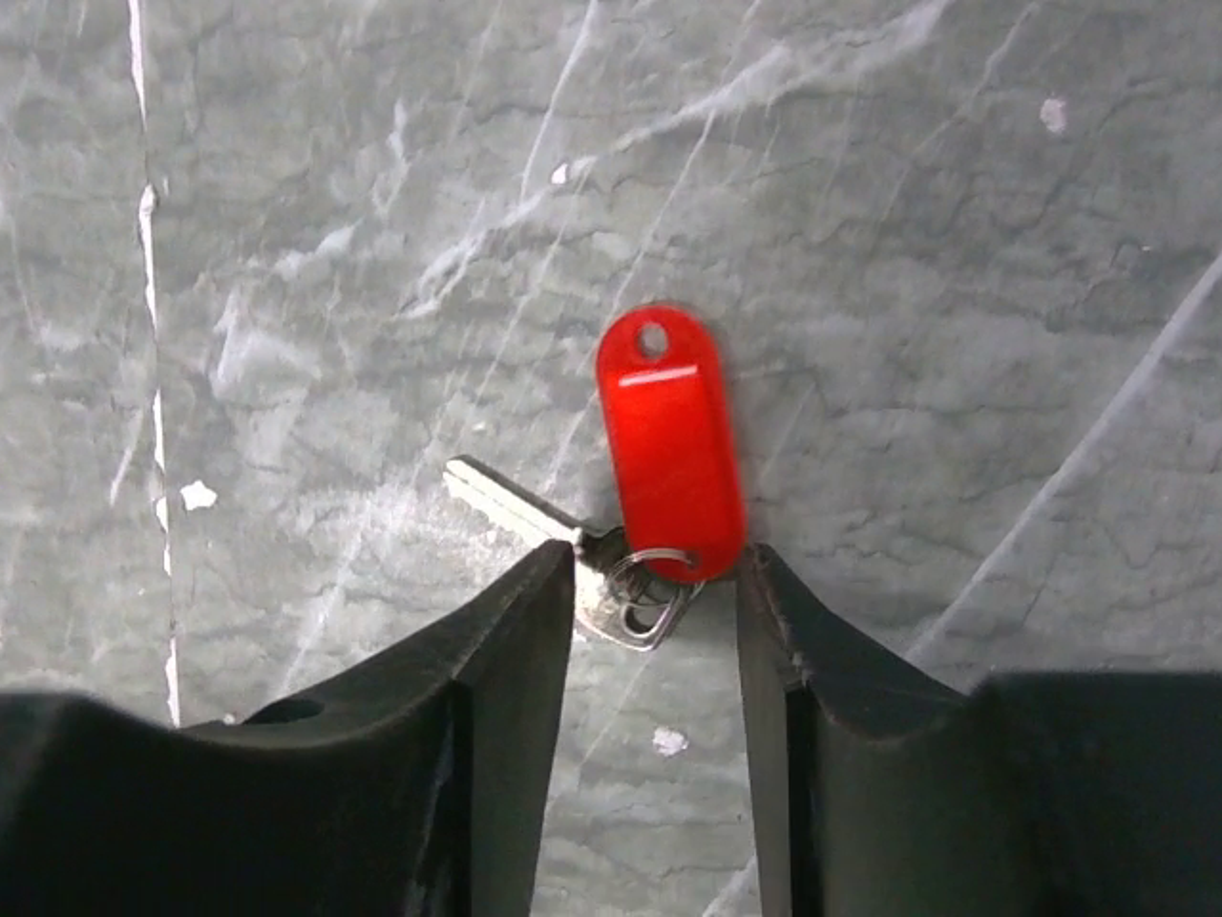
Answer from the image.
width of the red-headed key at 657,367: 2.1 cm.
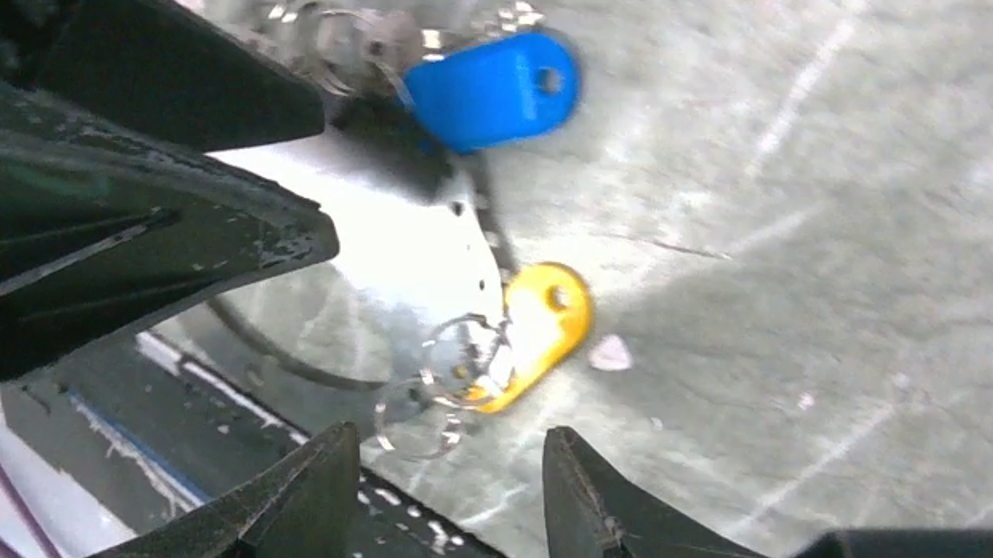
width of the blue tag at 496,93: 2.2 cm.
